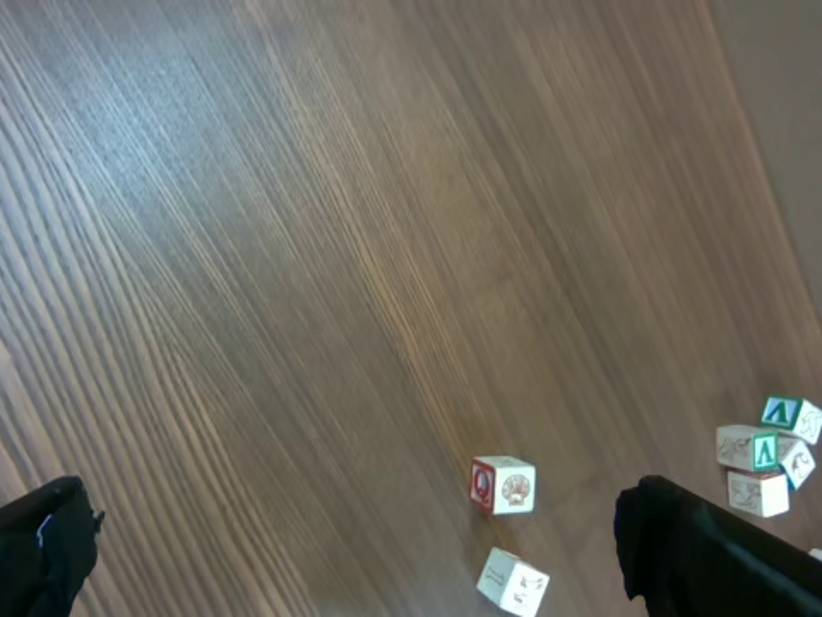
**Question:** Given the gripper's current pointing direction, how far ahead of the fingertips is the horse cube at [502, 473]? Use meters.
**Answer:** 0.198

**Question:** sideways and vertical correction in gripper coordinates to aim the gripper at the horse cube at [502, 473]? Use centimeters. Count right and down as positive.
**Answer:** 8.8, 17.5

